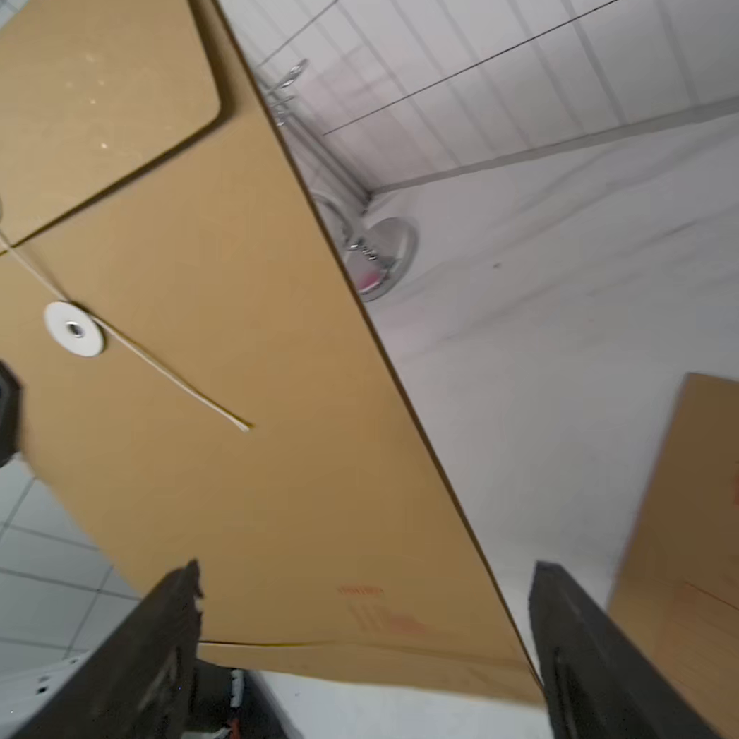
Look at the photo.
Does the brown kraft-paper file bag seen at (104,109) appear on the left or right relative to the tool tip?

left

How far ahead of the fingertips is the brown kraft-paper file bag seen at (104,109), measured along the gripper's pointing direction? Round it.

8 centimeters

To line the tool tip up with the brown kraft-paper file bag seen at (104,109), do you move up or down in the image?

up

